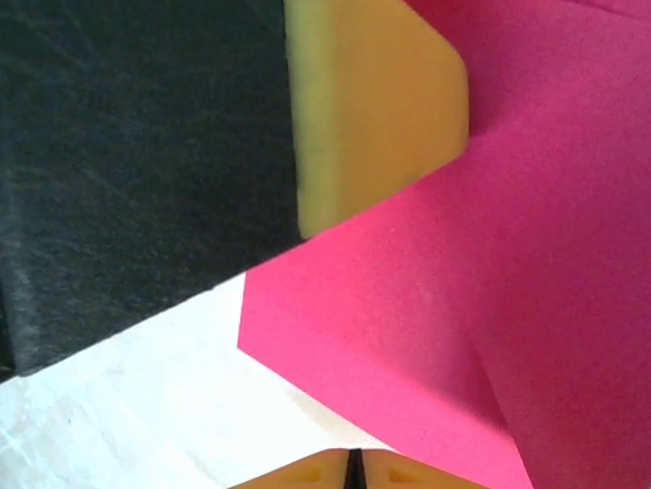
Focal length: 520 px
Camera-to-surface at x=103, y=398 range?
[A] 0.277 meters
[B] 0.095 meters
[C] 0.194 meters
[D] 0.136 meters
[C] 0.194 meters
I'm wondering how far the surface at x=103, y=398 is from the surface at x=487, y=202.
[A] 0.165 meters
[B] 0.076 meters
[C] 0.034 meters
[A] 0.165 meters
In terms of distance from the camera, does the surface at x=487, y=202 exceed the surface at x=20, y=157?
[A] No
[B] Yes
[B] Yes
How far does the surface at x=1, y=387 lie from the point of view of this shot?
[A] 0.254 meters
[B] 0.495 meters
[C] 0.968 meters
[A] 0.254 meters
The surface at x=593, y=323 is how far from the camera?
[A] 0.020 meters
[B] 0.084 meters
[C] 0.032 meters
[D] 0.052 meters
[B] 0.084 meters
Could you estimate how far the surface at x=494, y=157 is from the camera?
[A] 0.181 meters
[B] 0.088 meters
[B] 0.088 meters
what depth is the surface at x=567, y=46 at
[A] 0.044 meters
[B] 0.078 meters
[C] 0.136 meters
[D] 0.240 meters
[B] 0.078 meters
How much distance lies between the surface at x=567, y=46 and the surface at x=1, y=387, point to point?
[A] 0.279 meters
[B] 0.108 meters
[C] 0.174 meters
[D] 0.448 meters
[A] 0.279 meters
